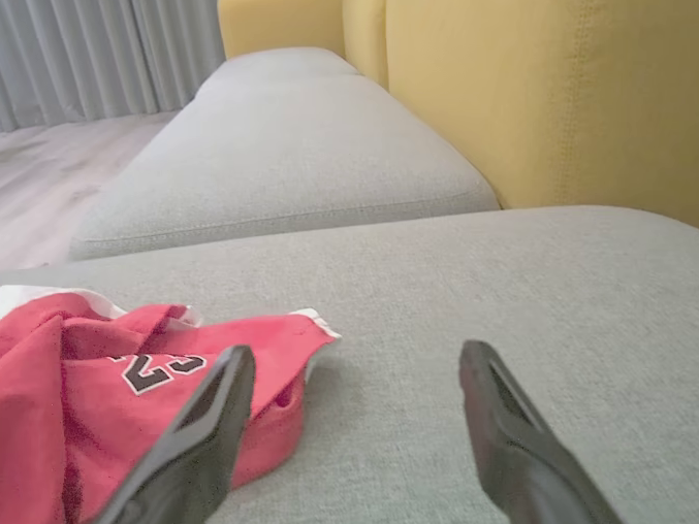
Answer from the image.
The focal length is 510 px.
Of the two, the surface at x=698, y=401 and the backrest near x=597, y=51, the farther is the backrest near x=597, y=51.
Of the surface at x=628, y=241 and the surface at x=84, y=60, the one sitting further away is the surface at x=84, y=60.
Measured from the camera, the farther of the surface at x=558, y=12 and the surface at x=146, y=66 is the surface at x=146, y=66.
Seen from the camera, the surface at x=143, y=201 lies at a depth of 0.65m.
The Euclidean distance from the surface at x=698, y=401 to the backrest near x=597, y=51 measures 0.41m.
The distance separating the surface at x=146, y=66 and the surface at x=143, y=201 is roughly 3.33m.
